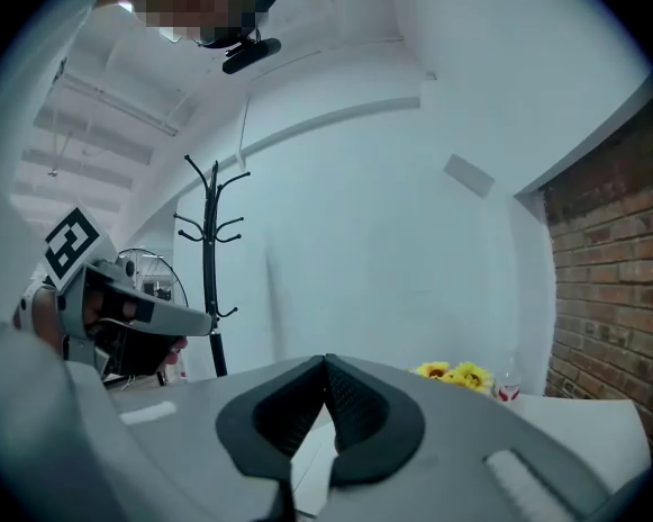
Depth-wise, the point at <175, 224> or the point at <316, 182>: which comes first? -> the point at <316, 182>
I'm checking: the point at <330, 212> further than 74 inches from the camera? Answer yes or no. -> no
Determine whether the point at <201, 142> or the point at <365, 340> is closer to the camera. -> the point at <365, 340>
Checking: how far is the point at <234, 136> from the point at <330, 212>? No need to be exact. -> 45 inches
What's the distance to the point at <254, 194> from the camera position? No need to be exact. -> 42 inches
